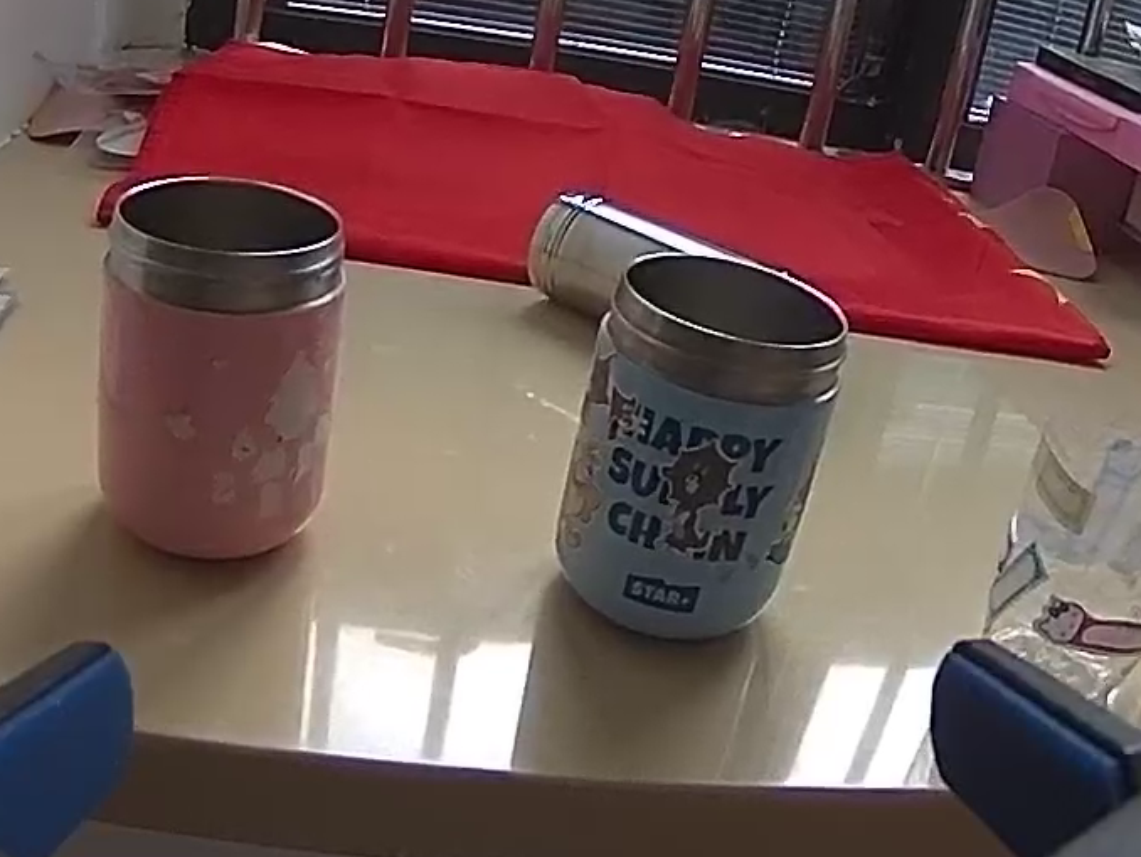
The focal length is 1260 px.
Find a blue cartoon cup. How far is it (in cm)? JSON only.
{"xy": [700, 447], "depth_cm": 38.5}
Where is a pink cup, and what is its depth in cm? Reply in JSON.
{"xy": [217, 371], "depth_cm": 38.5}
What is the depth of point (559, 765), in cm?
35.9
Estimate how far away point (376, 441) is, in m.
0.52
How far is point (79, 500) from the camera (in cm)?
44.1
